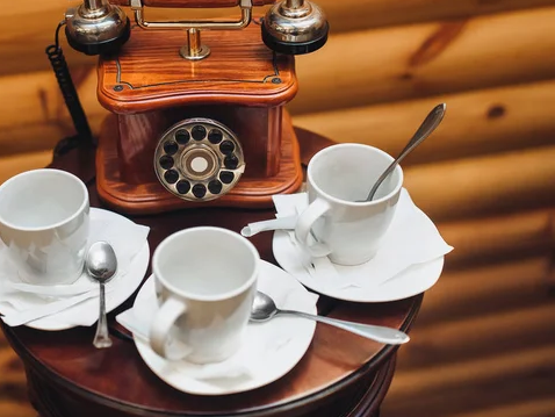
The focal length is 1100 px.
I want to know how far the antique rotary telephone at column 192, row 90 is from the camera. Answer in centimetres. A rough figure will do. 96
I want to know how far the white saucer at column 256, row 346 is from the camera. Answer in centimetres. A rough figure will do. 87
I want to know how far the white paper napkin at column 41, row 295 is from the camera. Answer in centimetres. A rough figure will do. 91
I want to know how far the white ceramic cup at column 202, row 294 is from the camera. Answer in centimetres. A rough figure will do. 88
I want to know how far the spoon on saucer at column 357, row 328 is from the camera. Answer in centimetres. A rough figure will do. 87
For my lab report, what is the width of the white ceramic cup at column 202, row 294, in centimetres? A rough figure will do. 7
